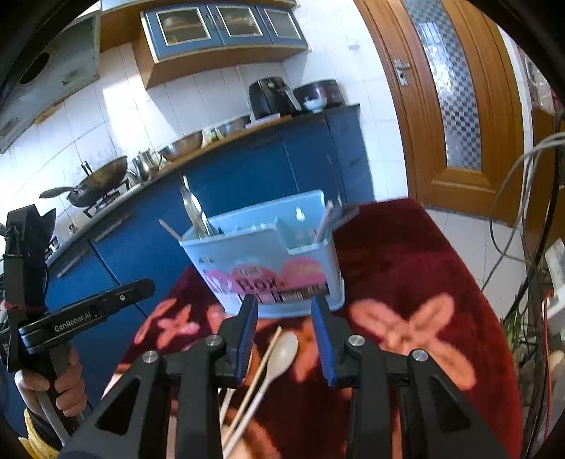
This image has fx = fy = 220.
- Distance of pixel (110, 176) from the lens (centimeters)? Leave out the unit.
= 59.3
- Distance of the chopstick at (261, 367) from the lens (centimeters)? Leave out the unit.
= 22.1
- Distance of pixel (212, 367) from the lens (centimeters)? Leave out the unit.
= 6.6
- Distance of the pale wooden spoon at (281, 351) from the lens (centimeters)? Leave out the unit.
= 22.9
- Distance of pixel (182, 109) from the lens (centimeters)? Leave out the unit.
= 98.6
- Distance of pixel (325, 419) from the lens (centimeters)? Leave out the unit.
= 15.2
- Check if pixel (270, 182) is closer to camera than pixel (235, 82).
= yes
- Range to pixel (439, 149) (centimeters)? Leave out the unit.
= 100.6
